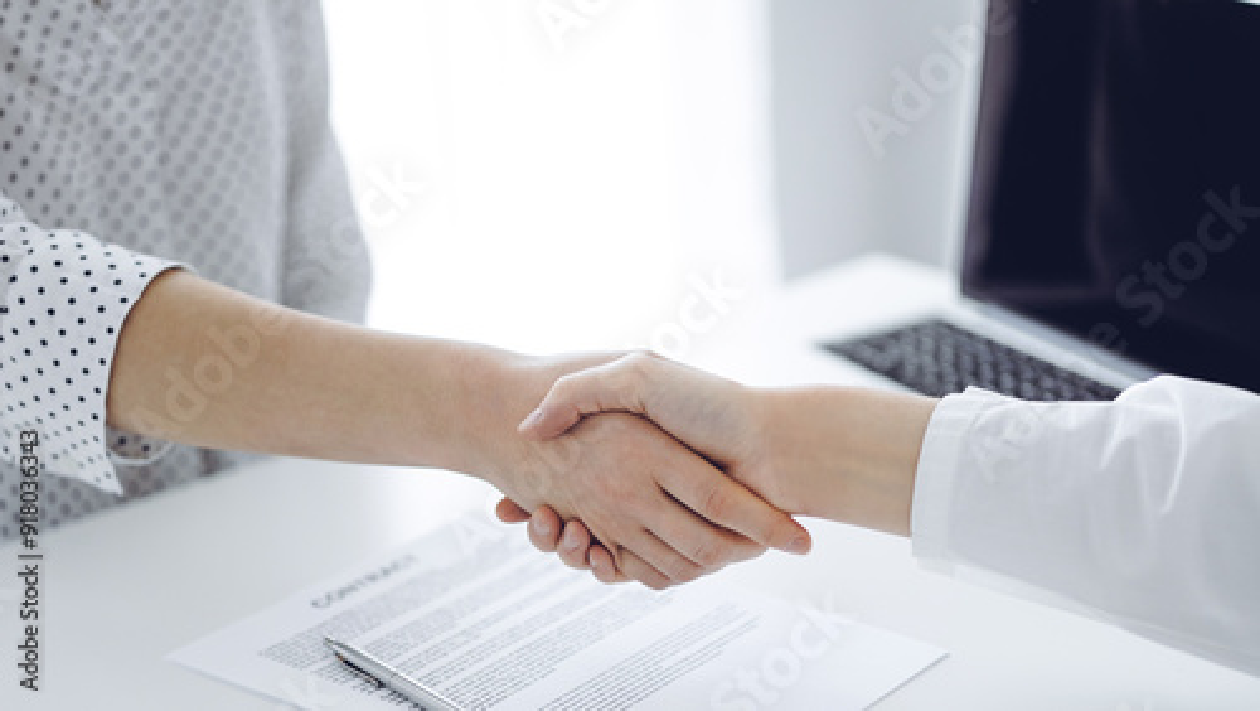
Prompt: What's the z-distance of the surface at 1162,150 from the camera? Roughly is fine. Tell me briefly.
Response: Looks like 1.4 meters.

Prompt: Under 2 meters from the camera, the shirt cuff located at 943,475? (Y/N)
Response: Y

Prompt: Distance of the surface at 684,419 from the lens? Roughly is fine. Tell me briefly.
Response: Estimated at 1.2 meters.

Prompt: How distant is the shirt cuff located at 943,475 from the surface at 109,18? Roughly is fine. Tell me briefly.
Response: approx 0.6 meters

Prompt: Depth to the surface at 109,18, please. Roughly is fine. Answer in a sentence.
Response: It's about 1.4 meters away.

